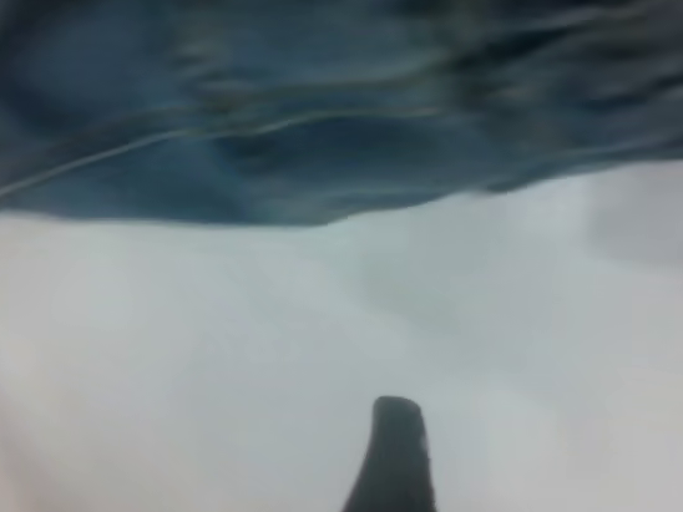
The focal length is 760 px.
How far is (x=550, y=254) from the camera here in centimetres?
21.3

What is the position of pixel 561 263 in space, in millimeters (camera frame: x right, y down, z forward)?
(61, 2, 212)

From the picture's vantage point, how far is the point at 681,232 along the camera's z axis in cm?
18.8

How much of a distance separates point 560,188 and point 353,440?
15.5cm

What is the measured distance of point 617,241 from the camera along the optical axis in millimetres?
198

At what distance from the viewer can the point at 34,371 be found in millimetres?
466

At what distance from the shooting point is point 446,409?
0.270 metres

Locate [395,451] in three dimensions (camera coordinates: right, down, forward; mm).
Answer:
(7, 27, 103)

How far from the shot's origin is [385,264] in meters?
0.255

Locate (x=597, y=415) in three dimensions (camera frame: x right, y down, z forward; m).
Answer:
(0.076, 0.048, 0.230)

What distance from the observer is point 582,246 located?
0.205 m

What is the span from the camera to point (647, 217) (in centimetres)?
19.0

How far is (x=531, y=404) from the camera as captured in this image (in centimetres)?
24.4

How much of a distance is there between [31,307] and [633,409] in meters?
0.330
